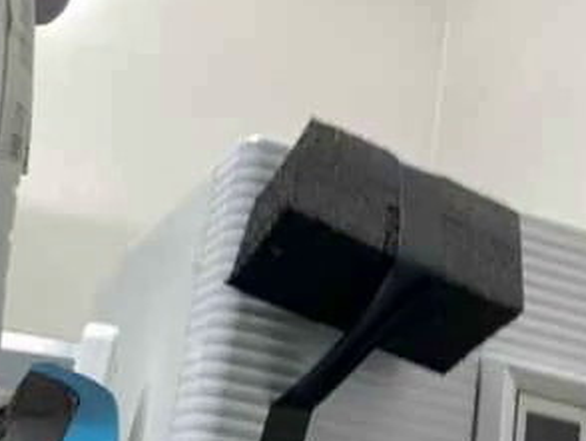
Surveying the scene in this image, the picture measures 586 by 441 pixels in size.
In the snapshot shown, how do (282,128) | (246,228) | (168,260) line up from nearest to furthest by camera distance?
1. (246,228)
2. (168,260)
3. (282,128)

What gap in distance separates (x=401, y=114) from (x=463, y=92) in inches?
4.04

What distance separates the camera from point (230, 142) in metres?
1.232

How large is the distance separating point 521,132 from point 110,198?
0.537 meters

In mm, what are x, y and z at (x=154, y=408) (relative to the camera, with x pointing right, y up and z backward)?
(-69, -94, -422)

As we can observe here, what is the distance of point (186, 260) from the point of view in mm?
437

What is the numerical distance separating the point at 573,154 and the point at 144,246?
0.476 meters

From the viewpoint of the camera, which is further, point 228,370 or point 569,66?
point 569,66

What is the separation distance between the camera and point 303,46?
1293 mm

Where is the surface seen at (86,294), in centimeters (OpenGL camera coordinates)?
(-27.8, -9.8, -114.7)

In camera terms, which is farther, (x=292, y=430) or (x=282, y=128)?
(x=282, y=128)

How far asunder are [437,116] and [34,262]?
596 mm

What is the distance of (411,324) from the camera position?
344 mm

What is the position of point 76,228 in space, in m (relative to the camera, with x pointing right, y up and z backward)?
(-0.297, -0.009, -1.174)

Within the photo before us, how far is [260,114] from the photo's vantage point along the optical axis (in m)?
1.250

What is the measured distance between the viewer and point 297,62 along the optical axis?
128.4 centimetres

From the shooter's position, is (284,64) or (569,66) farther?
(284,64)

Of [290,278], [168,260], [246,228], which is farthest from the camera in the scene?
[168,260]

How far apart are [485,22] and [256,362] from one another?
35.88 inches

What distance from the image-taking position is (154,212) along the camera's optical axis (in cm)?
119.2

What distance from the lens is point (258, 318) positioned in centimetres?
37.1

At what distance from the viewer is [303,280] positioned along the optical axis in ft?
1.104

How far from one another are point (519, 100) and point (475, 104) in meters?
0.131
